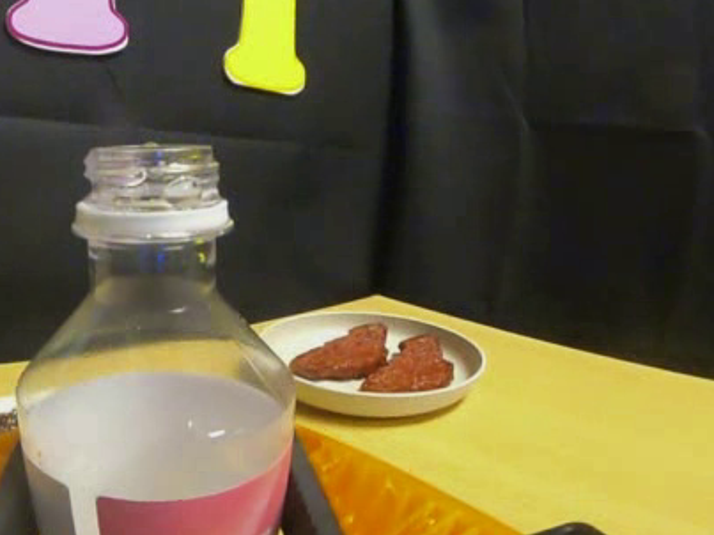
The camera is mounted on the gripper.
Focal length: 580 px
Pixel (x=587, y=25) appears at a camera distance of 36.0 inches.
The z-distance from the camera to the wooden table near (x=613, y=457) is 15.6 inches.
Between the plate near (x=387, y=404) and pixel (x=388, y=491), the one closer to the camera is pixel (x=388, y=491).
